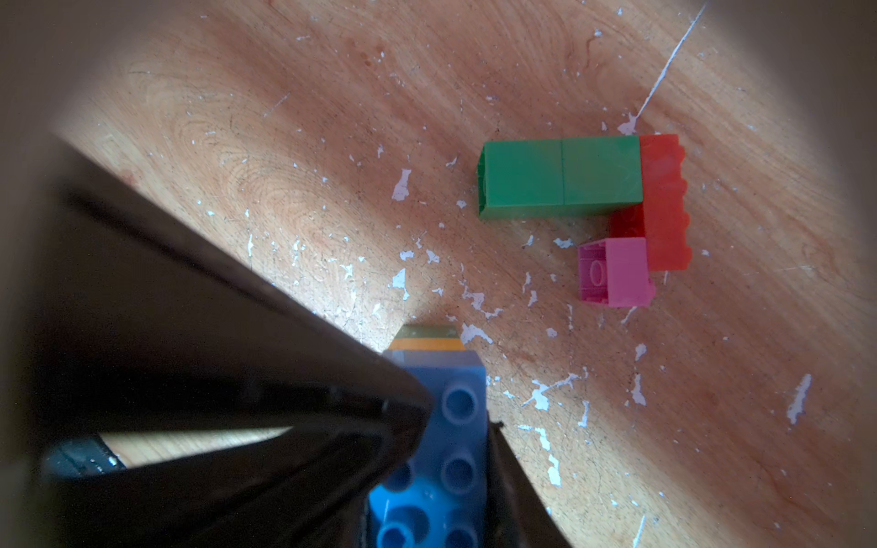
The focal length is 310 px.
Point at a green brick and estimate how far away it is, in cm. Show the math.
Pixel: (601, 160)
Edge pixels: (563, 177), (641, 173)
Apparent size = sqrt((641 - 563)^2 + (177 - 173)^2) = 78 px
Physical size: about 3.8 cm
Distance = focal length * physical size / apparent size = 310 * 3.8 / 78 = 15.1 cm
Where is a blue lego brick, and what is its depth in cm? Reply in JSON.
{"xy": [427, 503], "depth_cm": 7.8}
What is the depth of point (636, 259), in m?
0.149
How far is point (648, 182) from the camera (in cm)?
15.2
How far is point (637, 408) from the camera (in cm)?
17.4
